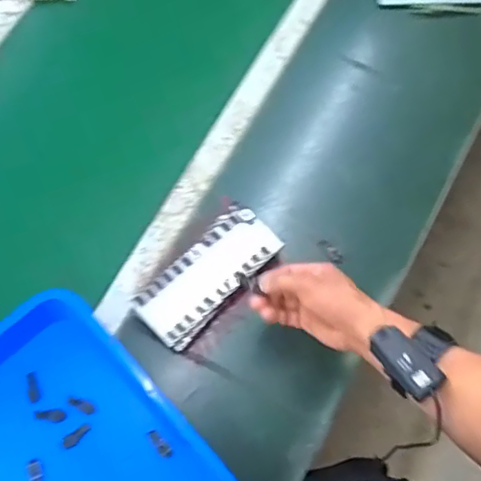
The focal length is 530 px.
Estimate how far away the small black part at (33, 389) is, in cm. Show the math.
Opposite edges: (30, 372), (35, 403)
Actual span ≈ 3.9 cm
Span in pixels = sqrt((35 - 30)^2 + (403 - 372)^2) = 31 px
Depth = focal length * actual span / span in pixels = 530 * 3.9 / 31 = 66.7 cm
